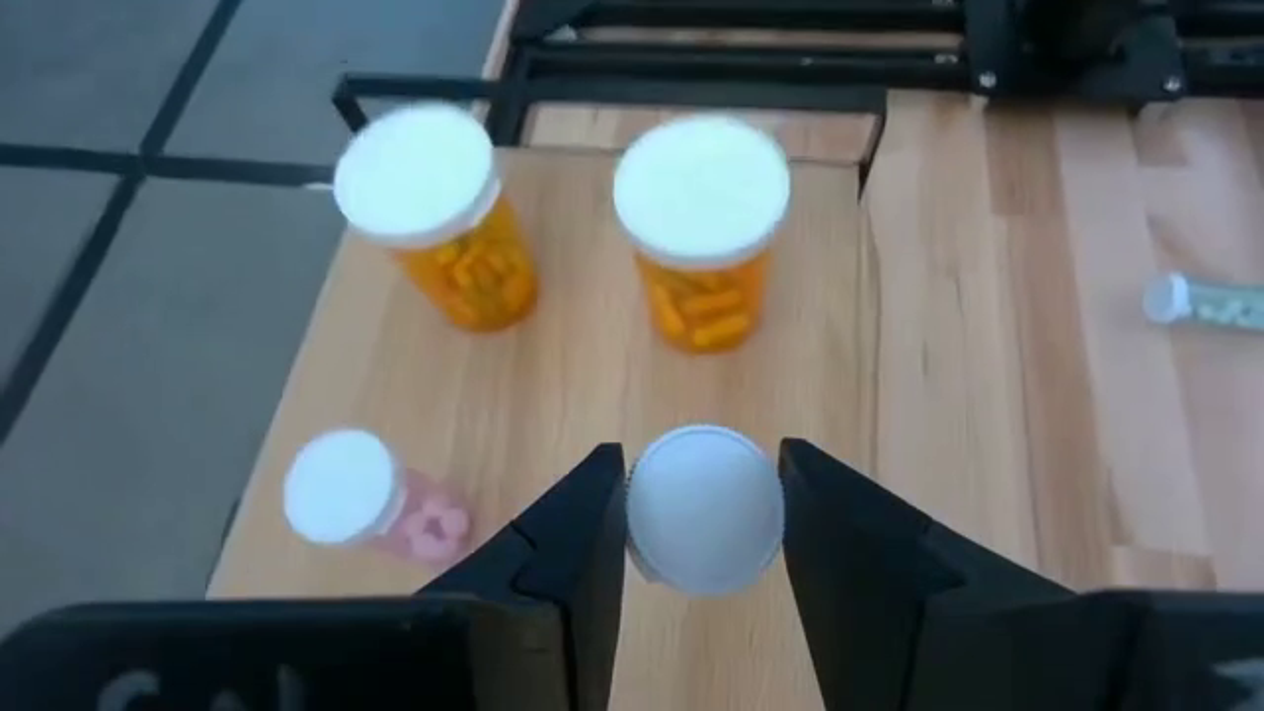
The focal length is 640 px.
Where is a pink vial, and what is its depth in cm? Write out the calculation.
Position in the image: (362, 502)
Endpoints: (370, 546), (388, 451)
Size in the image = sqrt((388 - 370)^2 + (546 - 451)^2) = 97 px
Physical size ≈ 2.2 cm
Depth = focal length * physical size / size in the image = 640 * 2.2 / 97 = 14.5 cm
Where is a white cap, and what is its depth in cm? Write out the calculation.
Position in the image: (704, 168)
Endpoints: (615, 191), (789, 191)
Size in the image = 789 - 615 = 174 px
Physical size ≈ 4.4 cm
Depth = focal length * physical size / size in the image = 640 * 4.4 / 174 = 16.2 cm
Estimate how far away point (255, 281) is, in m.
1.418
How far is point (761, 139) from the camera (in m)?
0.166
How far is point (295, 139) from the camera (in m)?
1.582
